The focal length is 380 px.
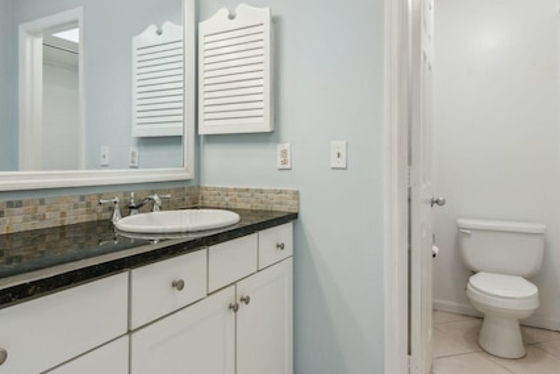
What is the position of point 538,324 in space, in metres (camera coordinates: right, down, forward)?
(1.74, 0.92, 2.62)

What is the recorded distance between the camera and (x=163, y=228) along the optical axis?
3.72 ft

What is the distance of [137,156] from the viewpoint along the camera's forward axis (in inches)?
64.1

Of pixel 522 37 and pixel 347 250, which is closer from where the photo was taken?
pixel 347 250

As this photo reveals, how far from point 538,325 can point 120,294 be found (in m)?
2.82

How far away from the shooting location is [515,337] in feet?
7.33

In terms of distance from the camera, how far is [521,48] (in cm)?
258

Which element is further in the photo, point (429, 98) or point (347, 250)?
point (429, 98)

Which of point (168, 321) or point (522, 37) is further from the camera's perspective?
point (522, 37)

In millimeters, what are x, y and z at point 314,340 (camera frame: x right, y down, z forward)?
(150, 669, 1692)

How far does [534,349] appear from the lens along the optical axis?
2344 millimetres

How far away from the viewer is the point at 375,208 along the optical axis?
1531 mm

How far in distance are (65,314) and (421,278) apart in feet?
4.60

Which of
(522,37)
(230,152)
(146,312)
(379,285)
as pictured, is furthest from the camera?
(522,37)

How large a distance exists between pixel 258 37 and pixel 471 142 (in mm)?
1876

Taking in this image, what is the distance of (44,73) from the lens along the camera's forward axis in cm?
126

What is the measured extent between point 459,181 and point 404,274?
1.56 meters

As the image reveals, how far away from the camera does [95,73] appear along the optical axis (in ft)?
4.78

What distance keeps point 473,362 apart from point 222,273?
1.74 m

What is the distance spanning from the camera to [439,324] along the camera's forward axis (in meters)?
2.70

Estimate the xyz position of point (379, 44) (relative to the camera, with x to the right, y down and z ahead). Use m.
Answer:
(0.39, -0.57, 1.48)

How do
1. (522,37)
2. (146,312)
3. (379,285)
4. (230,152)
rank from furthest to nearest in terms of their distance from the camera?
1. (522,37)
2. (230,152)
3. (379,285)
4. (146,312)

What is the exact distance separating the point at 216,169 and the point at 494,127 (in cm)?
203
